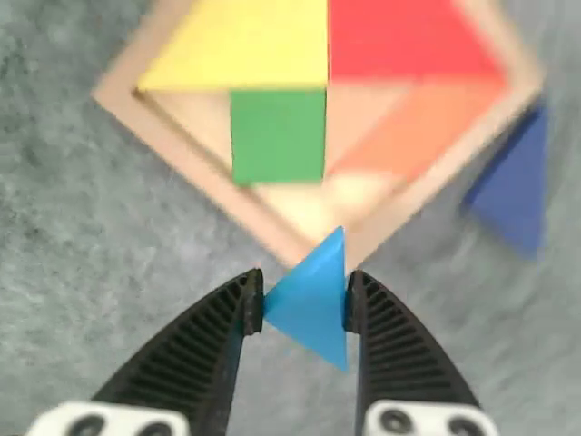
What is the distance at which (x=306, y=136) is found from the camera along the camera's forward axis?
0.173 meters

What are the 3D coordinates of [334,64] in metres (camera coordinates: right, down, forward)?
(0.019, -0.059, 0.164)

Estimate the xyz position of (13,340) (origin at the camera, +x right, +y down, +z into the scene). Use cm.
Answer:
(-13.0, 6.0, 19.6)

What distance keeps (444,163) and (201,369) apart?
0.455ft

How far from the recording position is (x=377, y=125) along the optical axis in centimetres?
17.5

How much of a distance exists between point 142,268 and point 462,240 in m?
0.154

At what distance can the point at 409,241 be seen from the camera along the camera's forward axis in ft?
0.657

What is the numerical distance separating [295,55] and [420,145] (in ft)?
0.214

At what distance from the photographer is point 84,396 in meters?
0.210

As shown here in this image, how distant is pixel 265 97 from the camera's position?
16.8 cm

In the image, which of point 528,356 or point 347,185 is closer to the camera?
point 347,185

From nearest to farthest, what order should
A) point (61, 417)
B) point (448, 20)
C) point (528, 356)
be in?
point (61, 417) → point (448, 20) → point (528, 356)

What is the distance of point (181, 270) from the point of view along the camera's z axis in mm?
194

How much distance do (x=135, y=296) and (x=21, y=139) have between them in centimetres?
8.3

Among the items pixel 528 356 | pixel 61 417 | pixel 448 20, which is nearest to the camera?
pixel 61 417

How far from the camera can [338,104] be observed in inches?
6.76

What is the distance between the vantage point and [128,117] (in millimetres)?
168

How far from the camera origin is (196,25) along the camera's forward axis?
163 millimetres

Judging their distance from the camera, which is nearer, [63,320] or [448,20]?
[448,20]

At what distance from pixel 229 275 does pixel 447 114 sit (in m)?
0.121

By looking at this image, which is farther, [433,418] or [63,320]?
[63,320]

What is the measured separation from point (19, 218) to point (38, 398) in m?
0.096

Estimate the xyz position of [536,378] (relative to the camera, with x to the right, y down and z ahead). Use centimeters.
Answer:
(14.3, 9.5, 23.7)
